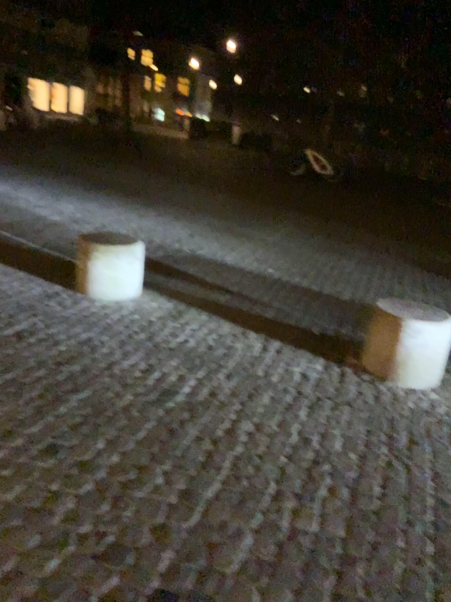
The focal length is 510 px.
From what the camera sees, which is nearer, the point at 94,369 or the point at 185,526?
the point at 185,526

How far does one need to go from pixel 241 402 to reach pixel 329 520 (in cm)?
88

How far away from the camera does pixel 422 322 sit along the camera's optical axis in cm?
309

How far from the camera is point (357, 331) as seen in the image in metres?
3.83

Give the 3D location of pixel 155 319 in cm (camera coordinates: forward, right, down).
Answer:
(361, -50, 18)

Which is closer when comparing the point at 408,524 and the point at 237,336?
the point at 408,524

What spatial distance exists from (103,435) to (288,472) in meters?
0.82

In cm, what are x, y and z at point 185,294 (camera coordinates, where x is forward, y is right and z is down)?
(420, -32, 0)

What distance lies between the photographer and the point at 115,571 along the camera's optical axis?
1572 mm

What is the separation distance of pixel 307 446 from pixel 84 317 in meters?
1.83

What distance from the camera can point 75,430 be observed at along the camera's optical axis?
87.7 inches

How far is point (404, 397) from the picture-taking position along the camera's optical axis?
117 inches

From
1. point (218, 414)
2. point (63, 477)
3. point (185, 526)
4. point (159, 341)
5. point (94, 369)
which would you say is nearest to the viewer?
point (185, 526)

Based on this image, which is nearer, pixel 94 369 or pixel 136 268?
pixel 94 369

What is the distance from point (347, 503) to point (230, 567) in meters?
0.61

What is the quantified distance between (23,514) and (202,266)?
345 cm

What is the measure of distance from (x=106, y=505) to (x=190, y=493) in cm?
32

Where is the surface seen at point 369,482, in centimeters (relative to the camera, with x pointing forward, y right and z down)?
(218, 62, 81)

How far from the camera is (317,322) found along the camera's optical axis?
13.0ft

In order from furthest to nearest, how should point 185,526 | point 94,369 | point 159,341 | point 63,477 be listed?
point 159,341 > point 94,369 > point 63,477 > point 185,526

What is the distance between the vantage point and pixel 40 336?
3084mm

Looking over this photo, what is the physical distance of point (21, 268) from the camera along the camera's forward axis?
14.0ft

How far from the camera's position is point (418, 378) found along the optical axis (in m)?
3.05
